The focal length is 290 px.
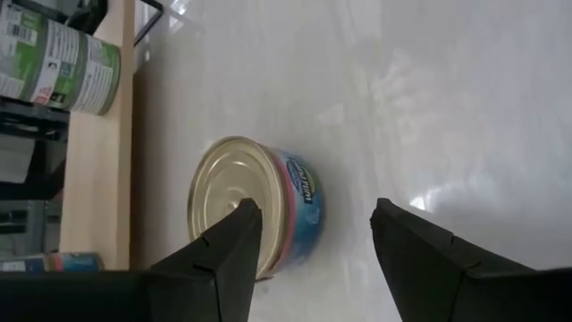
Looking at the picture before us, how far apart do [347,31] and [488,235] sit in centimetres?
15.0

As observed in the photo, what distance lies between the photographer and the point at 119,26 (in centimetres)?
34.3

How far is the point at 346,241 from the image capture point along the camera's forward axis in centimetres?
17.7

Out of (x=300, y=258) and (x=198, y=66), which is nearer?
(x=300, y=258)

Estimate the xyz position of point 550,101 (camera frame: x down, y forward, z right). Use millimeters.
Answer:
(-28, 126, 116)

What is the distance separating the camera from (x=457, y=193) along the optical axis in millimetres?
144

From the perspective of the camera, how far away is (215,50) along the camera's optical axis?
297 millimetres

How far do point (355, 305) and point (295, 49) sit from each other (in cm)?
18.5

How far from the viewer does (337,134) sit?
0.192 metres

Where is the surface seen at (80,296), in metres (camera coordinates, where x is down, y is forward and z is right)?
(0.017, 0.036, -0.026)

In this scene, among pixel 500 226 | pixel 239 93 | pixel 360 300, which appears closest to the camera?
pixel 500 226

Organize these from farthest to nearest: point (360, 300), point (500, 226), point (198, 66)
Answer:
point (198, 66) → point (360, 300) → point (500, 226)

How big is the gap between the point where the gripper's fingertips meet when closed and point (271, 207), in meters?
0.052

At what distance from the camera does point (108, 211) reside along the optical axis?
0.292m

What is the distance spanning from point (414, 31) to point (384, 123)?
57mm

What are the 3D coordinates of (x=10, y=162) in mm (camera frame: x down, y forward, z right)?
(-17, 2612, -2537)

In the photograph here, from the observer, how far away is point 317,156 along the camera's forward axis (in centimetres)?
19.9

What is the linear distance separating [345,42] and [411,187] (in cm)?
10.8

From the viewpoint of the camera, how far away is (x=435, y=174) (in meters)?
0.151

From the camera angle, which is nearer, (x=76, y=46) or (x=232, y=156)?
(x=232, y=156)

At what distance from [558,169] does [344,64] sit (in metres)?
0.128

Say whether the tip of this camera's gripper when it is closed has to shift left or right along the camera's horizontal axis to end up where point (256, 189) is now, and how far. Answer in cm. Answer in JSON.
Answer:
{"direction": "left", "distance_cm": 2.8}

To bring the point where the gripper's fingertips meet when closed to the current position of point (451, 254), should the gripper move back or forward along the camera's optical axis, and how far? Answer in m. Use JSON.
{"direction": "back", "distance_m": 0.046}

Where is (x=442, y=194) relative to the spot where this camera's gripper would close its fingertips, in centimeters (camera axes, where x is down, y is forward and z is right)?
(-0.4, 3.8, 6.9)

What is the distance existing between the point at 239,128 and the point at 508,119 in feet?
0.624

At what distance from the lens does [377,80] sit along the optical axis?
179 millimetres

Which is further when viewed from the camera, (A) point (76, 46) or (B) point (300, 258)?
(A) point (76, 46)
